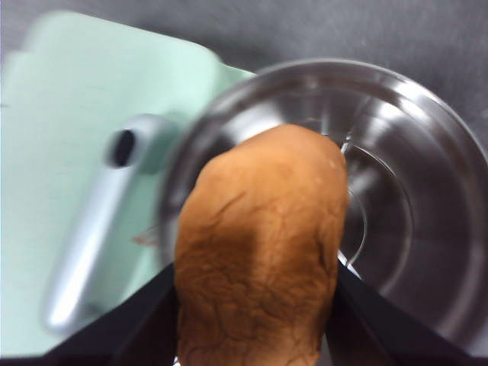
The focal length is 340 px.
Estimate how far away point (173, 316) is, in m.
0.098
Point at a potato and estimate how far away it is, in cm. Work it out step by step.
Location: (259, 248)
Endpoints: (175, 245), (339, 245)
Size in the image = 339 - 175 = 164 px
True size ≈ 4.2 cm
Distance = focal length × true size / size in the image = 340 × 4.2 / 164 = 8.7 cm
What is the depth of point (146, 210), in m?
0.220
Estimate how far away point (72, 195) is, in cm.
23.2
